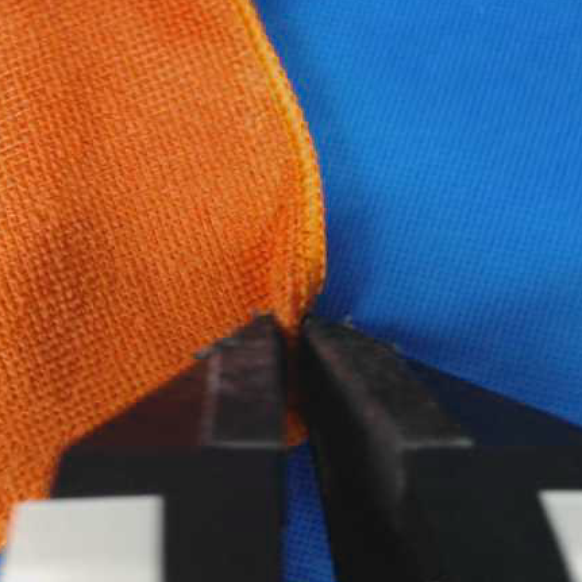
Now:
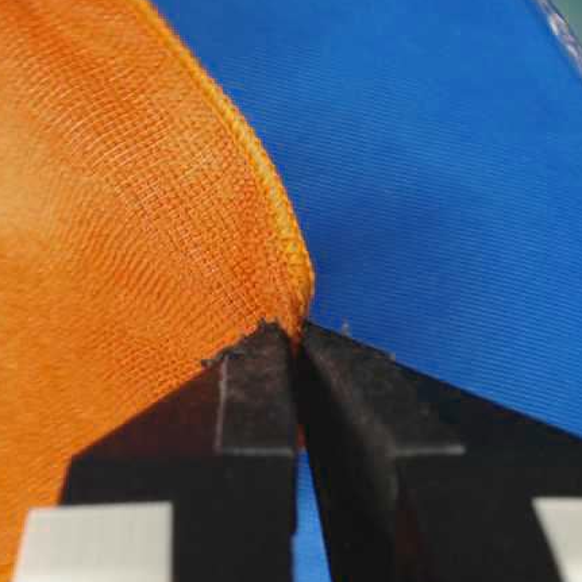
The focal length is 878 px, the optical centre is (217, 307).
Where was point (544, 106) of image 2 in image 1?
out of view
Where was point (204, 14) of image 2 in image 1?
out of view
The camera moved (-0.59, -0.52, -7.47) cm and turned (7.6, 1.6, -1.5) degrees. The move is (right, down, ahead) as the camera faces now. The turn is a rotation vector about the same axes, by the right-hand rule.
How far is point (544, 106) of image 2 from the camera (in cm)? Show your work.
In image 1: out of view, so can't triangulate
Depth ≈ 26.7 cm
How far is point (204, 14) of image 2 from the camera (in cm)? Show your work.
In image 1: out of view, so can't triangulate
Depth ≈ 27.1 cm
